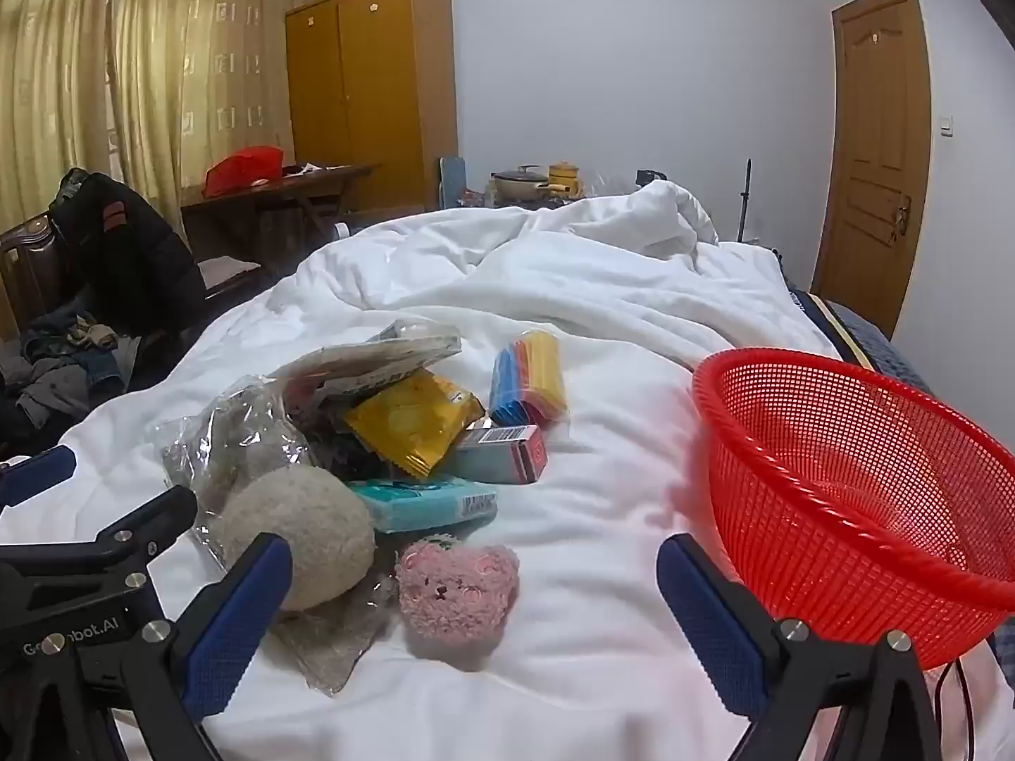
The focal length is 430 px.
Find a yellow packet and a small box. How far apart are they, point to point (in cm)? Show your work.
Yellow packet: pixel (410, 421), depth: about 25.2 cm
Small box: pixel (512, 453), depth: about 25.1 cm
Offset across the image: about 6.2 cm
Depth offset = 25.2 - 25.1 = 0.1 cm
Distance = sqrt(offset across the image^2 + depth offset^2) = sqrt(6.2^2 + 0.1^2) = 6.2 cm
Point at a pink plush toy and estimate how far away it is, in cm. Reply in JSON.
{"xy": [457, 589], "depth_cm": 17.6}
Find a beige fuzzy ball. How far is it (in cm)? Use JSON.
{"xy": [301, 503], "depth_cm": 16.6}
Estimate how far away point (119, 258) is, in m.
0.897
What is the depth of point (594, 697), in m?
0.137
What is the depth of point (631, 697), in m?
0.133
